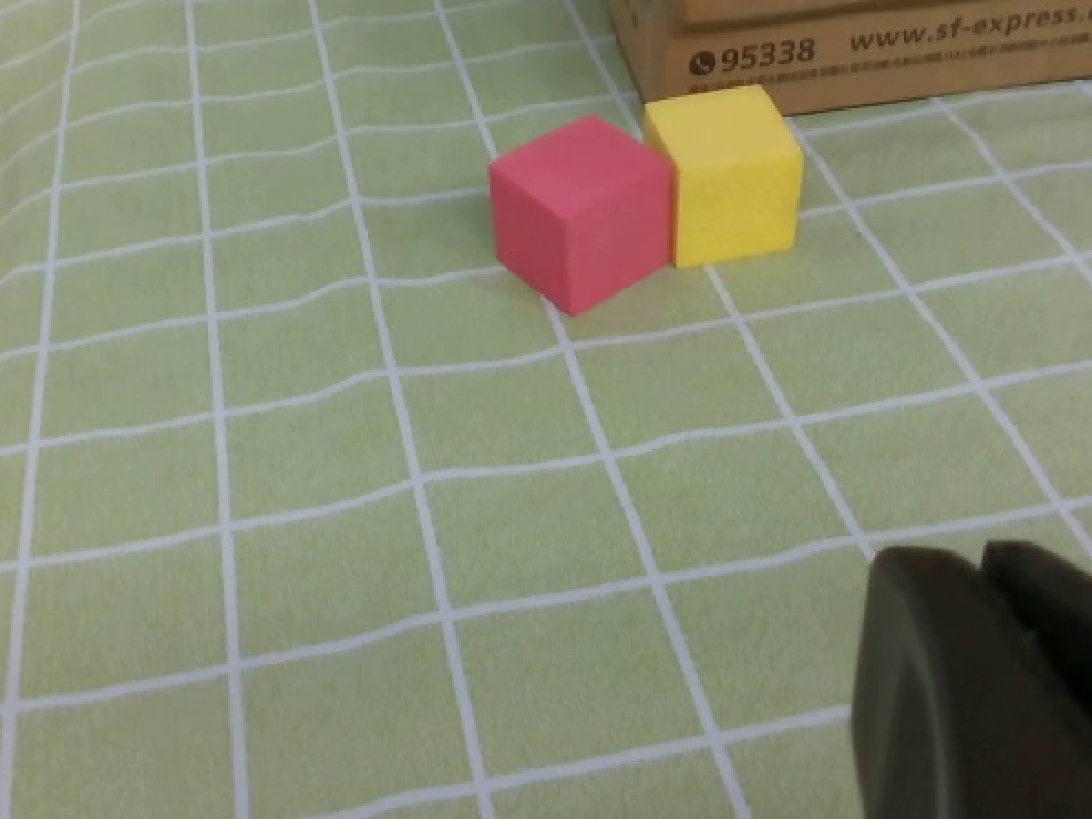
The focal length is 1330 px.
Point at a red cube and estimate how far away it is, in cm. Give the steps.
Location: (583, 198)
Endpoints: (498, 256), (672, 168)
Apparent size = √((672 - 498)² + (256 - 168)²) = 195 px
Real size ≈ 5.8 cm
Depth = focal length · real size / apparent size = 1330 · 5.8 / 195 = 39.6 cm
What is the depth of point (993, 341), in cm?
36.1
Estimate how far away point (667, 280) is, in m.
0.390
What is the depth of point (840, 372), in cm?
35.6
